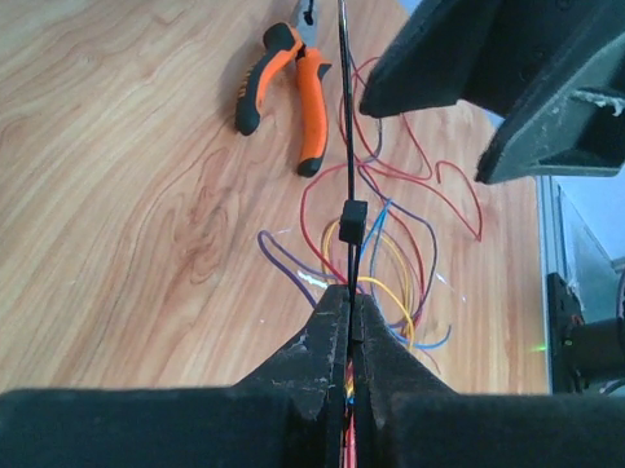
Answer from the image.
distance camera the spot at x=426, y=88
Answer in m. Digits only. 0.159
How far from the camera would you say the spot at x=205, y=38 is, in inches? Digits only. 11.8
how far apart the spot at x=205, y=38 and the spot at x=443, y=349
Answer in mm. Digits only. 262
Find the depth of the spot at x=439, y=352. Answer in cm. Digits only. 35.8
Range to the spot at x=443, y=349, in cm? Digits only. 36.3
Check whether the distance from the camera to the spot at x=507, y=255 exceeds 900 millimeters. no
